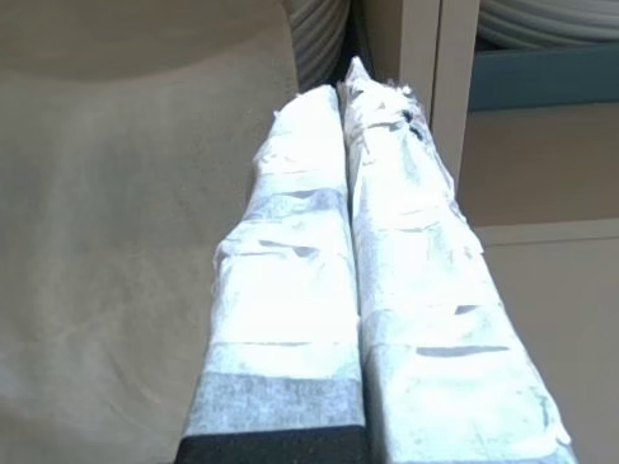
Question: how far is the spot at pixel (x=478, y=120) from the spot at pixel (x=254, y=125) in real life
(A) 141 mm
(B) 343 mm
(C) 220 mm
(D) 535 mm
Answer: (A) 141 mm

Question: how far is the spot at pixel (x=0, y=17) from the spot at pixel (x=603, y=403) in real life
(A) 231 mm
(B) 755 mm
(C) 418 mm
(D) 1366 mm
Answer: (C) 418 mm

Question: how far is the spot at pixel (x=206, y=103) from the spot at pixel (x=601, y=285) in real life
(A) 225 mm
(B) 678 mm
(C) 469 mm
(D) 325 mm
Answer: (A) 225 mm

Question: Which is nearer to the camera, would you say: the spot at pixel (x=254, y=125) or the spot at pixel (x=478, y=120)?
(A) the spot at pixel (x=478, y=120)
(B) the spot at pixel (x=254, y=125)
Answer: (B) the spot at pixel (x=254, y=125)

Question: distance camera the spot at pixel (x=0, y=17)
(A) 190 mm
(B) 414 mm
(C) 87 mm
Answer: (B) 414 mm

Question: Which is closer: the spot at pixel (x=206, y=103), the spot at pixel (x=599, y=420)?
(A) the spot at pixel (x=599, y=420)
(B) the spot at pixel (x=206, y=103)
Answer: (B) the spot at pixel (x=206, y=103)

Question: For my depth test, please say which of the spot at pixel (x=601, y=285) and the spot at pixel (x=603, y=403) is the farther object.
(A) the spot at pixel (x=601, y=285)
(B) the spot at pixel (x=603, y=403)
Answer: (B) the spot at pixel (x=603, y=403)

